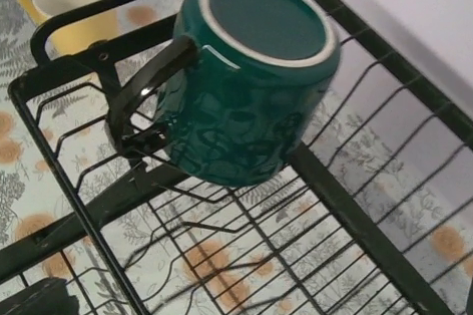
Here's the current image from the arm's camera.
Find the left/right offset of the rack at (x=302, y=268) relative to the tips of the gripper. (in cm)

2.0 centimetres to the right.

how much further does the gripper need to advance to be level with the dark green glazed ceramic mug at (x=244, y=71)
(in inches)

4.4 inches.

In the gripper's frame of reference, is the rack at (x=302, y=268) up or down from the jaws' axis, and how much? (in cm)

23.1 centimetres down.

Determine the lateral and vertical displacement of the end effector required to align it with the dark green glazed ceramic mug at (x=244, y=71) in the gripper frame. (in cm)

1.8 centimetres to the left, 2.0 centimetres up.

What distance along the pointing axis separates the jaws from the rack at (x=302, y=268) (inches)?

10.8 inches.

